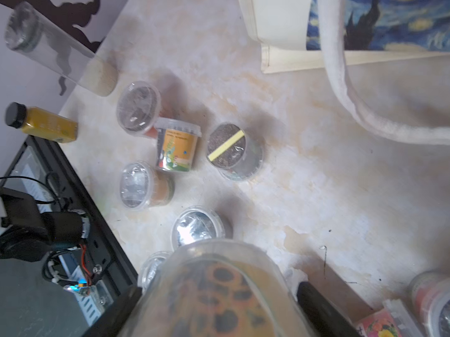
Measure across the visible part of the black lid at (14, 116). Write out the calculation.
True span ≈ 4.1 cm
Opposite edges: (12, 126), (19, 103)
Apparent span = √((19 - 12)² + (126 - 103)²) = 24 px
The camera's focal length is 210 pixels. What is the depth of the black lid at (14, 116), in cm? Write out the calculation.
Distance = focal length × true span / apparent span = 210 × 4.1 / 24 = 35.9 cm
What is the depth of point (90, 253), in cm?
39.0
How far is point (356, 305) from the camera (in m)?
0.24
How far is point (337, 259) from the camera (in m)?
0.25
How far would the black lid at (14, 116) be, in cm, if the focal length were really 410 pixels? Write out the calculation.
Distance = focal length × true span / apparent span = 410 × 4.1 / 24 = 70.0 cm
